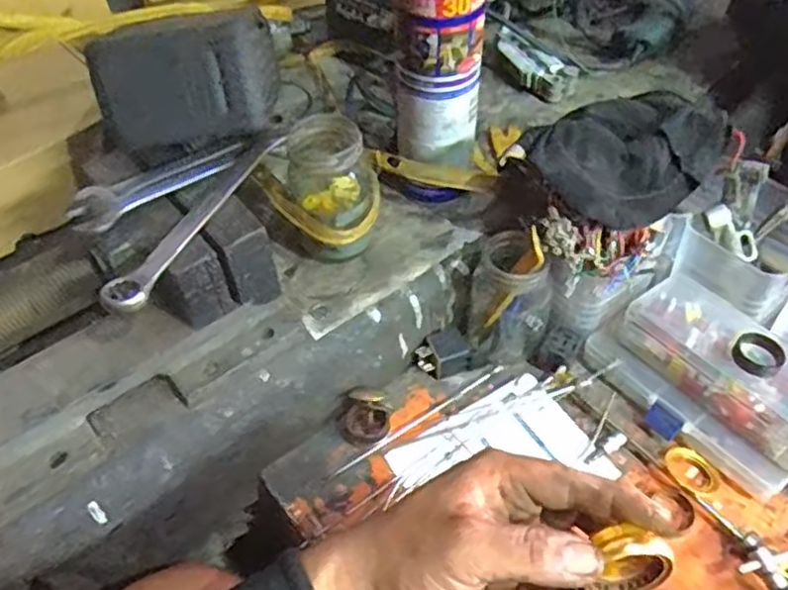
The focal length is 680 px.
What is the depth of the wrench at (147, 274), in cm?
45.6
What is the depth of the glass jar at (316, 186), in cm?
52.7
